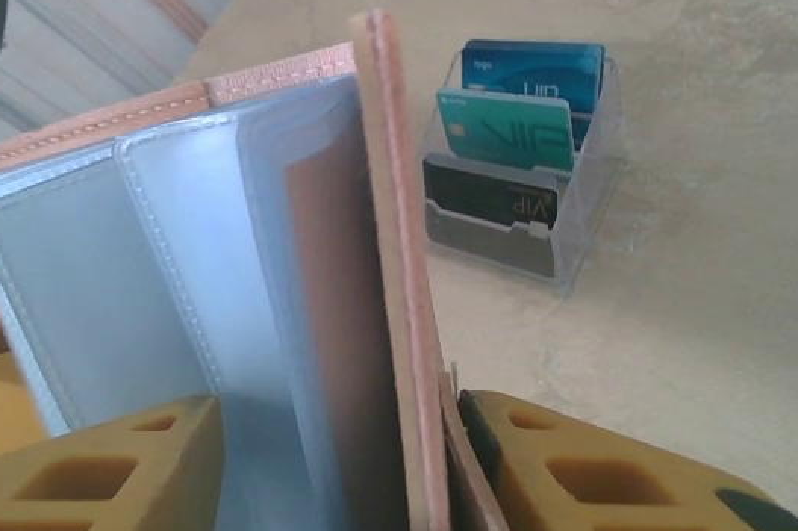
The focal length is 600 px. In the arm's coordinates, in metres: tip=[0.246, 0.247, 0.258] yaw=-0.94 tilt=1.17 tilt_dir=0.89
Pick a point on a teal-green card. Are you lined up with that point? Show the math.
Teal-green card: pixel (521, 132)
Where the gripper would land, going straight down: (343, 420)
Error right in the image ~ 0.005 m
Error up in the image ~ 0.210 m
Image right, in the arm's axes = (cos(yaw), sin(yaw)) = (cos(-0.94), sin(-0.94)) = (0.590, -0.808)
Image up, in the arm's axes = (-sin(yaw), cos(yaw)) = (0.808, 0.590)
Move = error right * image right + error up * image up = 0.005 * (0.590, -0.808) + 0.210 * (0.808, 0.590) = (0.173, 0.120) m
Goal = tip + move = (0.246, 0.247) + (0.173, 0.120) = (0.419, 0.367) m
Distance to move = sqrt(0.173**2 + 0.120**2) = 0.211 m
Lined up (within 0.02 m)? 0.211 >= 0.02, so no
